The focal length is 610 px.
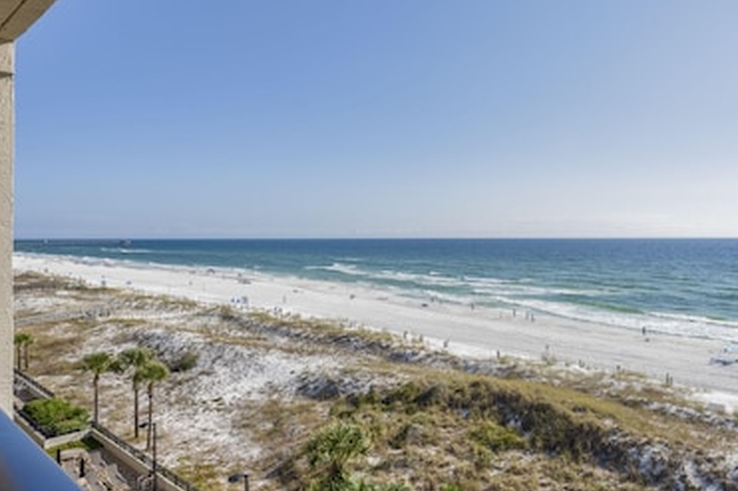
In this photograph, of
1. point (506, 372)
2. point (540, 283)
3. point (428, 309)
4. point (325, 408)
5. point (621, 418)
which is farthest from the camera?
point (540, 283)

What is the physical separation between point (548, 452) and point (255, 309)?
111ft

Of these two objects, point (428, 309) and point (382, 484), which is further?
point (428, 309)

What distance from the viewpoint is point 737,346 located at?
33282 mm

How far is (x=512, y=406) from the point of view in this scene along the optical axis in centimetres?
1995

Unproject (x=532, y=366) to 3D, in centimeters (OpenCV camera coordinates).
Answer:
(763, 562, 2751)

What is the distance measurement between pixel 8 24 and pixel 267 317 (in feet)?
121

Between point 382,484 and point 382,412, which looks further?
point 382,412

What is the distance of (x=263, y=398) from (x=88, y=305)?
91.1 feet

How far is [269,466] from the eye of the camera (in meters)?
17.6

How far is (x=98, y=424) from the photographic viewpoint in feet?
66.3

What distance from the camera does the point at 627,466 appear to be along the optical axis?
16.0 m

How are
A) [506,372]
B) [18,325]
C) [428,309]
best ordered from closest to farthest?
[506,372]
[18,325]
[428,309]

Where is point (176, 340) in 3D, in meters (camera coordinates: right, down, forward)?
(-9.25, 4.67, 31.12)

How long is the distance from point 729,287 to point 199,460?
2344 inches

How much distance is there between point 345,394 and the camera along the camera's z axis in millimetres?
23031

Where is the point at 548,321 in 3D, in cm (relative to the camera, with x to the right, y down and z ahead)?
(1328, 557, 4349)

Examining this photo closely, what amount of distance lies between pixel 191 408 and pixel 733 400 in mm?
20995

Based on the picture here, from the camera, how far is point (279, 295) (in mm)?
59465

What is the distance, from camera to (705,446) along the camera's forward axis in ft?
54.4

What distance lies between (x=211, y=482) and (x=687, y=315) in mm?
40908

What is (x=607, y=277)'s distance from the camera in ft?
239

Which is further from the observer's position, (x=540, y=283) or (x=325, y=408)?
(x=540, y=283)
